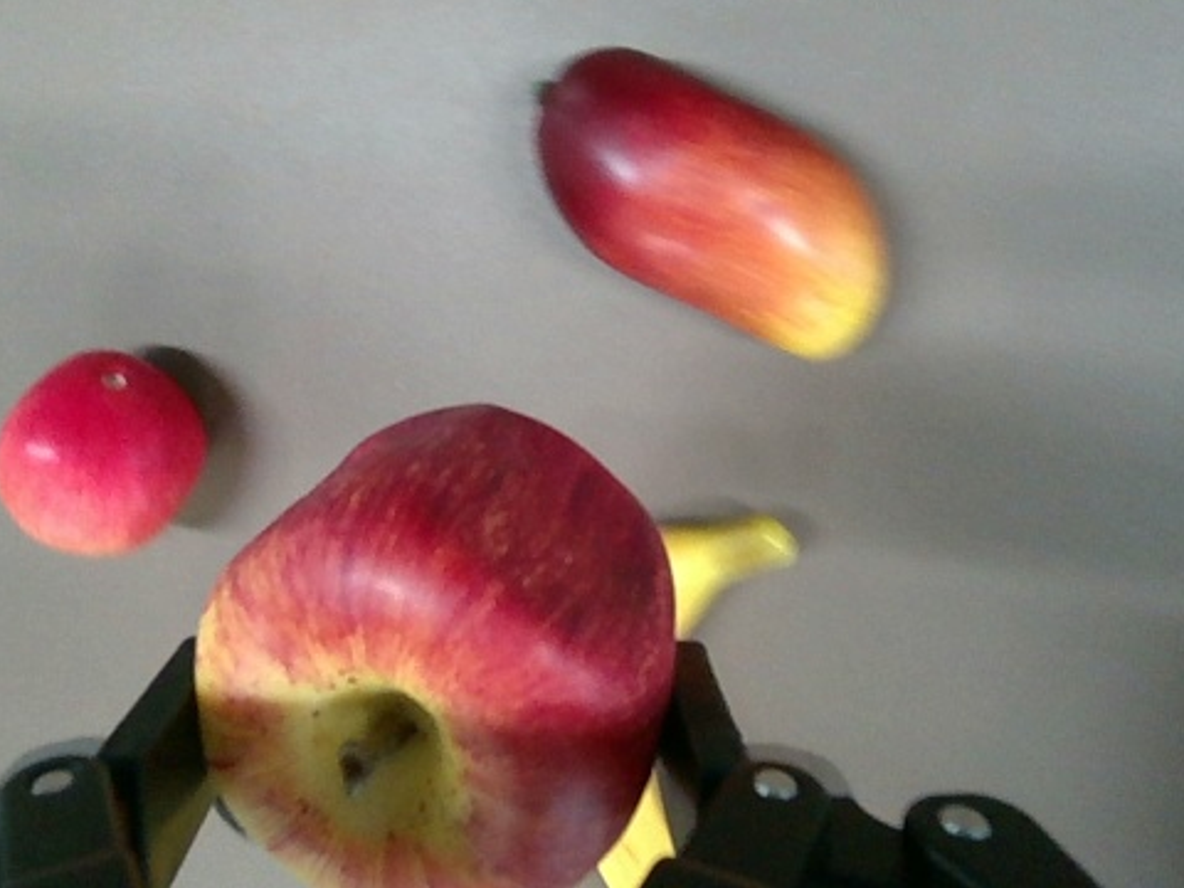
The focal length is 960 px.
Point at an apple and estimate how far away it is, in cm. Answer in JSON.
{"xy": [435, 652], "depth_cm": 11.5}
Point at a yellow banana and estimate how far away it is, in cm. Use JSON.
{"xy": [716, 553], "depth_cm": 32.5}
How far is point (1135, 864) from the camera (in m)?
0.328
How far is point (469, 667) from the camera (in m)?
0.114
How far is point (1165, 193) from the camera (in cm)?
28.7
